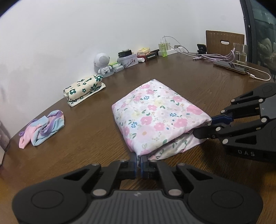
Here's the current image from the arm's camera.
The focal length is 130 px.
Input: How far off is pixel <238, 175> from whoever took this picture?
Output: approx. 0.121 meters
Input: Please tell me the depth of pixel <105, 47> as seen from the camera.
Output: approx. 0.620 meters
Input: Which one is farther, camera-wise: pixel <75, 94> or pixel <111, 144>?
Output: pixel <75, 94>
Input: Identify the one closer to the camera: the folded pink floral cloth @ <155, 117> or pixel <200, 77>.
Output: the folded pink floral cloth @ <155, 117>
